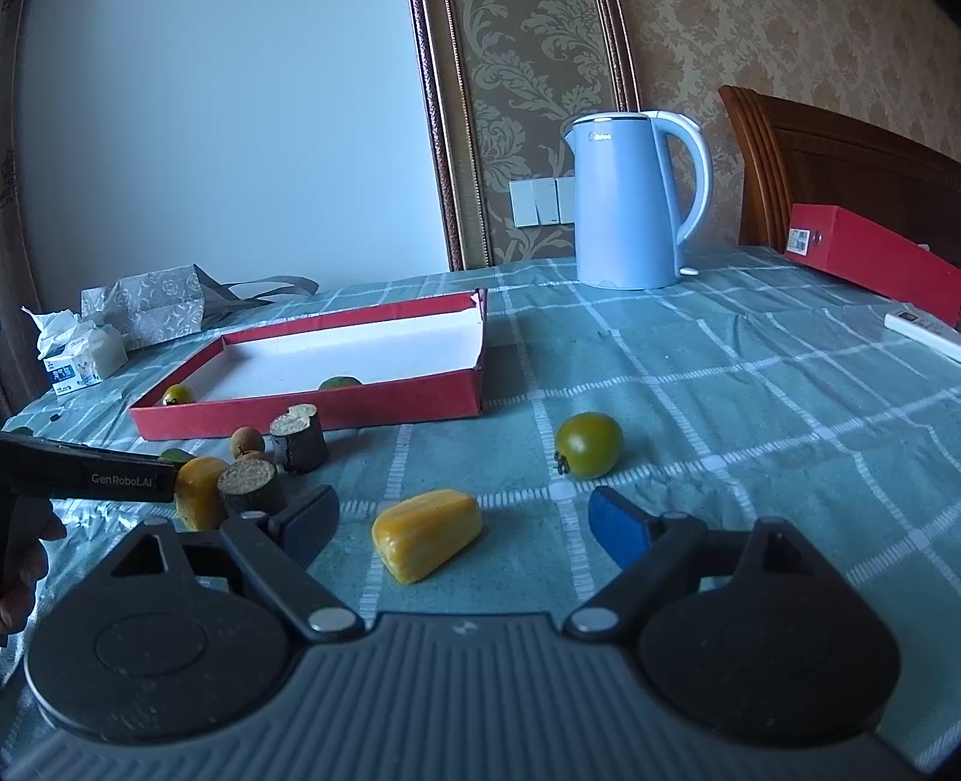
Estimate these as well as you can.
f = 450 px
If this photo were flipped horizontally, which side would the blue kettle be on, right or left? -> left
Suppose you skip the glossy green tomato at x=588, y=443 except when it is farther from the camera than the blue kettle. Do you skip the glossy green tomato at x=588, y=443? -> yes
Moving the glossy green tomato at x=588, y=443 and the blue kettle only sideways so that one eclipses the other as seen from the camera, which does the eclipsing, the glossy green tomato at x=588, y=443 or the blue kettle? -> the glossy green tomato
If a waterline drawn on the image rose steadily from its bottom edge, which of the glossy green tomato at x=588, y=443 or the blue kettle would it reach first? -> the glossy green tomato
